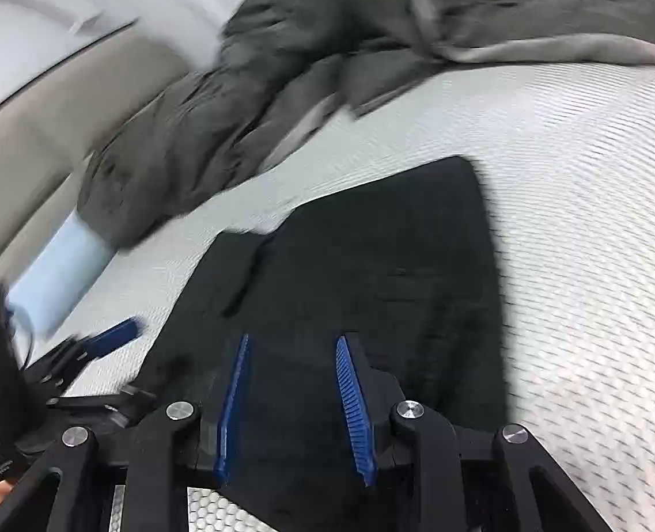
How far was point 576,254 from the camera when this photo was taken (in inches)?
8.29

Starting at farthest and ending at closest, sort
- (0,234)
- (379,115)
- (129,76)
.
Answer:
1. (129,76)
2. (0,234)
3. (379,115)

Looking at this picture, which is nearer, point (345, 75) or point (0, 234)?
point (345, 75)

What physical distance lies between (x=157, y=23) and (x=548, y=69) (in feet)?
6.458

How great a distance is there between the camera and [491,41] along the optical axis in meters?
0.417

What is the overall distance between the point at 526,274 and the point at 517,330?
47 millimetres

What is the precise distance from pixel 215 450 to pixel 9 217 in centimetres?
149.1

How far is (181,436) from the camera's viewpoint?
0.225 feet

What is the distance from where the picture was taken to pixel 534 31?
0.367m

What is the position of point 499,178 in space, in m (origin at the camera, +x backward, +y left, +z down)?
(-0.309, -0.169, -0.082)

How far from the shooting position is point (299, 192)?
0.504 meters

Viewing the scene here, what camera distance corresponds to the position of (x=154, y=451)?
0.059 metres

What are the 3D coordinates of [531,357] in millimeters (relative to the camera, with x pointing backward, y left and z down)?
(-184, -124, 55)

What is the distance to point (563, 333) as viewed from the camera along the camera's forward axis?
183 mm

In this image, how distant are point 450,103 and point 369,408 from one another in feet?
1.610

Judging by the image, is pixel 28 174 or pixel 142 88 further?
pixel 142 88

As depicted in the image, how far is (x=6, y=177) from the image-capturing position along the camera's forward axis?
37.04 inches
